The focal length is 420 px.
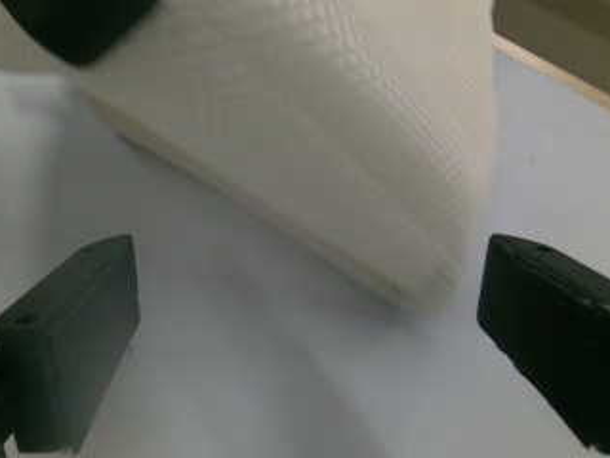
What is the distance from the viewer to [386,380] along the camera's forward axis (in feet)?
0.557

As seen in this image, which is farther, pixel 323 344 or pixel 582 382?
pixel 323 344

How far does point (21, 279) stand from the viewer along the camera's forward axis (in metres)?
0.175

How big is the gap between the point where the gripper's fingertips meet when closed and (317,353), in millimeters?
76

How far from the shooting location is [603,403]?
0.070m

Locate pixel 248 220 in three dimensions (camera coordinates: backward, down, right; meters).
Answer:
(-0.213, -0.004, -0.029)

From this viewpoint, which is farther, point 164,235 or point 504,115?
point 504,115

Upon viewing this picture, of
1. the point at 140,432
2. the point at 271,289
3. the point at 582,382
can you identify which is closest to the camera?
the point at 582,382

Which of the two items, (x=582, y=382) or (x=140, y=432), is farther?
(x=140, y=432)

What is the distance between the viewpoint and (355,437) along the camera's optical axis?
0.155 meters

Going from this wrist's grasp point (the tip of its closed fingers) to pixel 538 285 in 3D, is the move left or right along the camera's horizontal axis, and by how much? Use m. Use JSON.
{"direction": "right", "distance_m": 0.045}

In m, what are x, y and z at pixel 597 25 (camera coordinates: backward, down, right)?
(-1.428, -0.663, 0.948)

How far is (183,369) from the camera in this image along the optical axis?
0.161 metres

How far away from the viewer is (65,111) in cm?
25.0

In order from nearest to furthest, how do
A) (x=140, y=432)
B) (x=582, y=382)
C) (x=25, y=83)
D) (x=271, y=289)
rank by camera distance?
(x=582, y=382)
(x=140, y=432)
(x=271, y=289)
(x=25, y=83)

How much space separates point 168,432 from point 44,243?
10.9 centimetres

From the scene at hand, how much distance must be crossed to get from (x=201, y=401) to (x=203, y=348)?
0.021 metres

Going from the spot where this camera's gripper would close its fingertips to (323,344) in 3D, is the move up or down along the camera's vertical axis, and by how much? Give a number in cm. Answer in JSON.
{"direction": "down", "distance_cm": 4.2}

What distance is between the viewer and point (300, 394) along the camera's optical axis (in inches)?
6.36

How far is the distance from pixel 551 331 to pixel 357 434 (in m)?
0.099

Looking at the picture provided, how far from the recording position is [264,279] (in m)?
0.192

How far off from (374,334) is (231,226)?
0.284ft

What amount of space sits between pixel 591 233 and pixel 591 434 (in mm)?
202

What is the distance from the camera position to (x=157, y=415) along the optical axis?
5.87 inches

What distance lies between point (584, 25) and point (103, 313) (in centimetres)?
181.1

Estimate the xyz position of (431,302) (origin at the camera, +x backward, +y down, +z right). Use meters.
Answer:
(-0.181, 0.031, 0.053)

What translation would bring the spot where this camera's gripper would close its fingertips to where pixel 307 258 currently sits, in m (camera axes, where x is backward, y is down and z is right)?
(-0.090, 0.008, 0.002)
